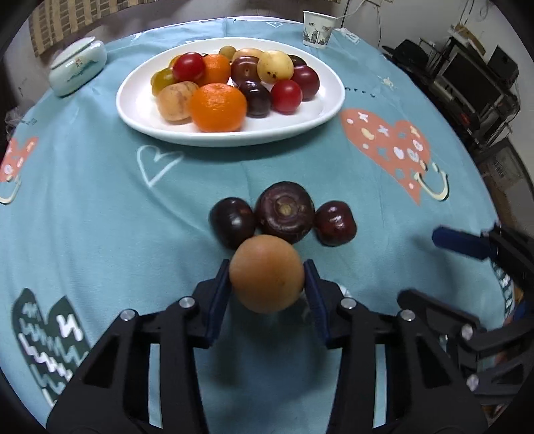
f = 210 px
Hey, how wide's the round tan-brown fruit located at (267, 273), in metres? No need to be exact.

approx. 0.04 metres

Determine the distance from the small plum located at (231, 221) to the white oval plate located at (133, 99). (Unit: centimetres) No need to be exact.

approx. 18 centimetres

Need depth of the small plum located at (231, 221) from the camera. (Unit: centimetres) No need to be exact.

approx. 12 centimetres

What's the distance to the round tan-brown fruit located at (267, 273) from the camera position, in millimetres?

approx. 98 millimetres

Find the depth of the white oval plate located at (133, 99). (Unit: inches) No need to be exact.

approx. 6 inches

